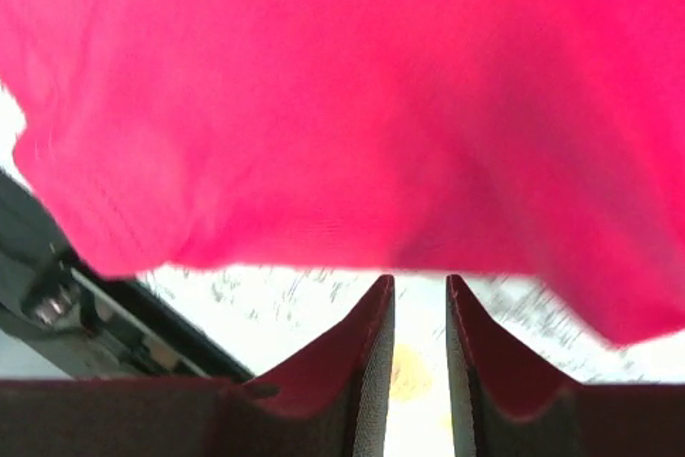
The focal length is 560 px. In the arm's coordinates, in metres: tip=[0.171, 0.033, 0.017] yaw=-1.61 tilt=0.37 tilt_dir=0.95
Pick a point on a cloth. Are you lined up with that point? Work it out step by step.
Cloth: at (590, 81)
Where the gripper would land: (424, 272)
Error right in the picture ≈ 0.033 m
Error up in the picture ≈ 0.063 m
Picture right, in the arm's axes = (cos(yaw), sin(yaw)) = (cos(-1.61), sin(-1.61)) = (-0.039, -0.999)
Picture up, in the arm's axes = (-sin(yaw), cos(yaw)) = (0.999, -0.039)
Move = error right × picture right + error up × picture up = 0.033 × (-0.039, -0.999) + 0.063 × (0.999, -0.039) = (0.062, -0.035) m
Target = tip + move = (0.171, 0.033) + (0.062, -0.035) = (0.233, -0.002) m
Length of the move = √(0.062² + (-0.035)²) = 0.071 m
Lined up (within 0.02 m)? 0.071 ≥ 0.02, so no
